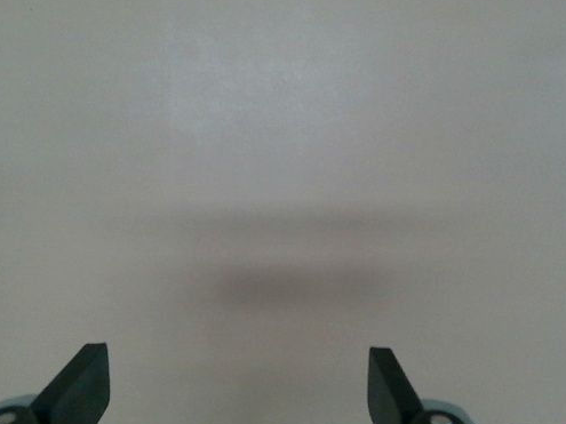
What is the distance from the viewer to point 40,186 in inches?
21.59

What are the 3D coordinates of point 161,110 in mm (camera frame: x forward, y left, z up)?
(537, 150, 126)

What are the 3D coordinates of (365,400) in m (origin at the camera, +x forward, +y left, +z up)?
(0.608, -0.111, -0.254)

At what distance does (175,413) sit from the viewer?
1.982 ft

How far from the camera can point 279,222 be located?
0.56m

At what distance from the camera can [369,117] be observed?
0.55 m

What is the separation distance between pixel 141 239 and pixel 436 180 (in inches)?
15.04

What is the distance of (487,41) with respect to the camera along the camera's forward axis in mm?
535

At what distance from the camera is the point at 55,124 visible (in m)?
0.54

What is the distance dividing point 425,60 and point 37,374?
0.65 meters

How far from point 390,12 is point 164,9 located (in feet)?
0.90

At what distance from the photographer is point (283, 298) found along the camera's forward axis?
1.907 ft

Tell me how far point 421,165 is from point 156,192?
1.100 ft

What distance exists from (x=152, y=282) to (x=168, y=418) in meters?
0.19

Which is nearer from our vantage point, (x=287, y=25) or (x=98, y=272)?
(x=287, y=25)

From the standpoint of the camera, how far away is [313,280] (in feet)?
1.90

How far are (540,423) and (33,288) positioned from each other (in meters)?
0.70

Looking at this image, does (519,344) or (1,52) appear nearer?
(1,52)

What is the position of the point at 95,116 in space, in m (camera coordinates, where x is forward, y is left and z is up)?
(0.536, 0.232, 0.119)

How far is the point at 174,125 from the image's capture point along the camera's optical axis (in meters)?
0.54

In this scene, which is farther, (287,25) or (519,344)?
(519,344)
